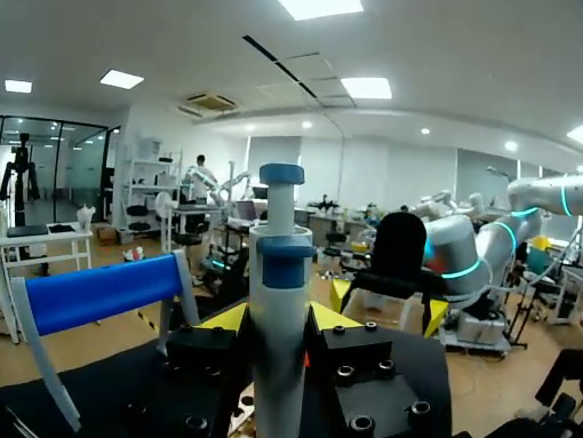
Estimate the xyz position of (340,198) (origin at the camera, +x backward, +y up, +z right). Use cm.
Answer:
(-532.5, 45.3, 108.4)

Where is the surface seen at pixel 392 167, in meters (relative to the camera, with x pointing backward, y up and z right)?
(-4.816, 1.087, 2.180)

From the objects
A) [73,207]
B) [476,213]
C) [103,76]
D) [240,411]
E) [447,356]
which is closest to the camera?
[240,411]

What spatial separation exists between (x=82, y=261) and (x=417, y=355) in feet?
11.71

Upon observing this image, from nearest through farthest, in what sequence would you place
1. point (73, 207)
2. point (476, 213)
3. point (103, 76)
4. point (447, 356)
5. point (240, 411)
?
point (240, 411), point (476, 213), point (447, 356), point (103, 76), point (73, 207)

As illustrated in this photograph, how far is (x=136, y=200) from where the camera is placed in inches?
153.96

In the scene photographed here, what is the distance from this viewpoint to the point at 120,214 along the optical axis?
3.86 metres

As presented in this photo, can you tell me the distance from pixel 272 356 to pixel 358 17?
7.288 feet

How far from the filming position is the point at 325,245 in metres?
4.21

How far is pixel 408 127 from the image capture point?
3.80m

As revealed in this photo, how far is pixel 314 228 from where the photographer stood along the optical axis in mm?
4285

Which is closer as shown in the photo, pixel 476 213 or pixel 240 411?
pixel 240 411

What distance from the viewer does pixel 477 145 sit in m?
3.62

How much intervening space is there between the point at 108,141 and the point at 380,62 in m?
5.55

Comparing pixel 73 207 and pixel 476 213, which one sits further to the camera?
pixel 73 207

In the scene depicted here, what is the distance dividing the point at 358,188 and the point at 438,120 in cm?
238.0

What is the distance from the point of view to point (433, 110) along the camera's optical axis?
117.61 inches

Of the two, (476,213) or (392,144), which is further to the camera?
(392,144)

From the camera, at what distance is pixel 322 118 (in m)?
4.10

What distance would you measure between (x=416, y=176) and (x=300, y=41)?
3.79m

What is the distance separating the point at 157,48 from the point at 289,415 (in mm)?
3058

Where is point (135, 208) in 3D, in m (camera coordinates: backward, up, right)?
(-2.790, 0.131, -2.098)

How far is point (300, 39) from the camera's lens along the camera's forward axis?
1.87 m
